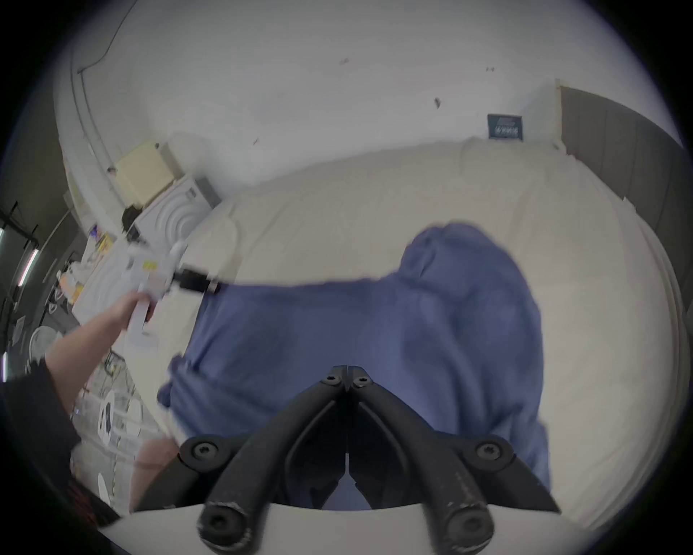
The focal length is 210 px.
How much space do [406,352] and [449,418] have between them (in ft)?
0.305

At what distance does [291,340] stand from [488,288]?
0.291 metres

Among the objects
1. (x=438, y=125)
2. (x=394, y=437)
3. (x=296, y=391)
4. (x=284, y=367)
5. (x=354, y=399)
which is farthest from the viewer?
(x=438, y=125)

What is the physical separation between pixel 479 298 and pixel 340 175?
630 mm

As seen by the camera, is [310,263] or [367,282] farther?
[310,263]

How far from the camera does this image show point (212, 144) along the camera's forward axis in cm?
100.9

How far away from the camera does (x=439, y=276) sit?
0.273 metres

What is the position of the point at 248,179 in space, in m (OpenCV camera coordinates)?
(-0.663, -0.666, 1.185)

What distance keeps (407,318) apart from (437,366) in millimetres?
74

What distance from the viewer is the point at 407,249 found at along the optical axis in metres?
0.319

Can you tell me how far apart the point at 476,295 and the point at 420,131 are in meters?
0.851

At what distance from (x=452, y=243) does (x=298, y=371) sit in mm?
288

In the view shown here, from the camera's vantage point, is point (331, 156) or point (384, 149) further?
point (331, 156)

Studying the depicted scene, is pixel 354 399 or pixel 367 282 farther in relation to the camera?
pixel 367 282

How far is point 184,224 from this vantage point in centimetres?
109.2

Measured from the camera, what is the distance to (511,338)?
0.183 m

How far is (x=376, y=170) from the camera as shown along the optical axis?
62.1 centimetres

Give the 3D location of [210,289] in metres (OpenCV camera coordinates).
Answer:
(-0.311, 0.026, 0.402)

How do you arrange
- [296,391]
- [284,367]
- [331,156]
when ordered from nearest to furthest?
[296,391] → [284,367] → [331,156]

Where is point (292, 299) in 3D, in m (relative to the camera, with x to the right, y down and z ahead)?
(-0.094, 0.038, 0.348)

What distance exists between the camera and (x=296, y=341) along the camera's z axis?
0.951 feet

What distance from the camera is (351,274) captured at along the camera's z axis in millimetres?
339

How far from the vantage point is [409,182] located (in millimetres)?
492
